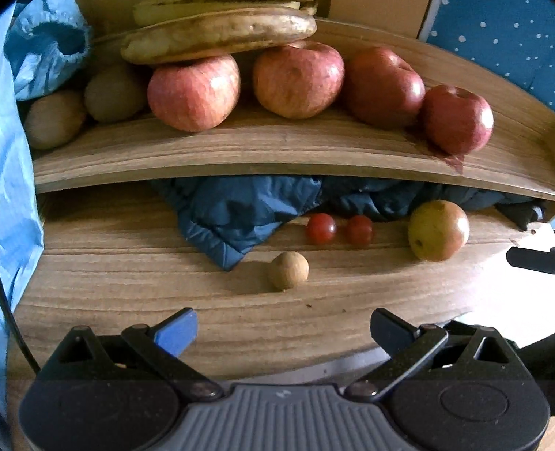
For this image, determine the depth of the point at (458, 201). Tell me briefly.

Maybe 0.223m.

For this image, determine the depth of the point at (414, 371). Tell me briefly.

Maybe 0.061m.

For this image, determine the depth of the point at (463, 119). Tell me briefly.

Maybe 0.160m.

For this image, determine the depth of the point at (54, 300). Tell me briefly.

Maybe 0.168m.

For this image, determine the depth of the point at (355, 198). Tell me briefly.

Maybe 0.216m.

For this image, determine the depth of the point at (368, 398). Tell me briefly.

Maybe 0.052m.

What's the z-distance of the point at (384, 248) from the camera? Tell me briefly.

0.219m from the camera.

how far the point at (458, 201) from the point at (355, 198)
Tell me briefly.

Somewhere around 0.113m.

